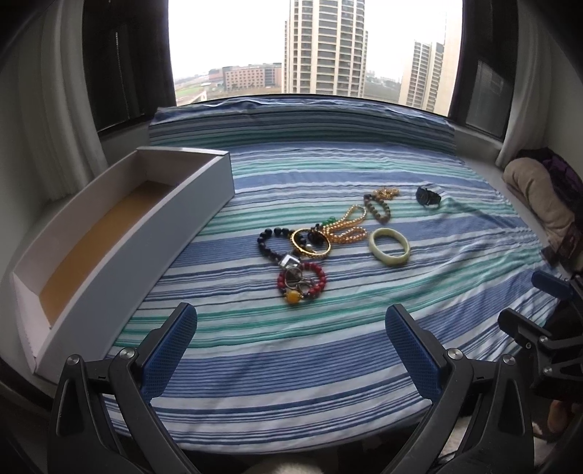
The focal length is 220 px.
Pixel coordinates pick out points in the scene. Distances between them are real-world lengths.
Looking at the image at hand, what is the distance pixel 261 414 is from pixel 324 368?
9.3 cm

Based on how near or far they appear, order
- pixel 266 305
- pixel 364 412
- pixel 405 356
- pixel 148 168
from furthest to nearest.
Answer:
pixel 148 168 > pixel 266 305 > pixel 364 412 > pixel 405 356

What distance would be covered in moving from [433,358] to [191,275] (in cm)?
33.5

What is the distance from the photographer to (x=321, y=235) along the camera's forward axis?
1.242 ft

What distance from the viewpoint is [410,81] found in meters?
0.714

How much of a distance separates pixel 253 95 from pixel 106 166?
2.035 ft

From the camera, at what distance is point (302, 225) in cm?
40.7

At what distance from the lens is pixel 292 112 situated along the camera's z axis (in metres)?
0.640

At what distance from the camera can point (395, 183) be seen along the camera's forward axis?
525mm

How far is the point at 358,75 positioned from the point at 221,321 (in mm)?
970

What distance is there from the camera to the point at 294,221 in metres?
0.414

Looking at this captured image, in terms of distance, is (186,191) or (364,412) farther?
(186,191)

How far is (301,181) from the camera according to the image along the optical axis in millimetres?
511

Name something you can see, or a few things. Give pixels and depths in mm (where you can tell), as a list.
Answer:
- brown bead bracelet (379,208)
- pale green bangle (389,247)
- red bead bracelet (302,281)
- gold bangle (310,243)
- beige cushion (539,197)
- black watch (428,197): 446 mm

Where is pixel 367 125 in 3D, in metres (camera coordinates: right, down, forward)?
(0.277, -0.410, 0.688)

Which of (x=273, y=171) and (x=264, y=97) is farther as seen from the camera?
(x=264, y=97)

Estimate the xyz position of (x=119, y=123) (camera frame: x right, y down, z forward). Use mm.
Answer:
(-707, -490, 637)

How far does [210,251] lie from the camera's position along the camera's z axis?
0.361 m
